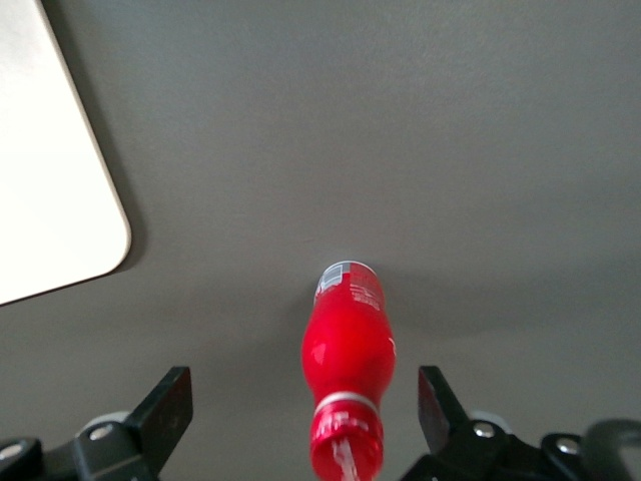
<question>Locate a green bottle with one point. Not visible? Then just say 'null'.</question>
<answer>null</answer>
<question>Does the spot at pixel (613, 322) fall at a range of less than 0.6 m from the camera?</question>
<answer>Yes</answer>
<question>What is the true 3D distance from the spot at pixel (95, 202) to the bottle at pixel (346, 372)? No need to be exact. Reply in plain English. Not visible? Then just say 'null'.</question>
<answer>Looks like 0.24 m.</answer>
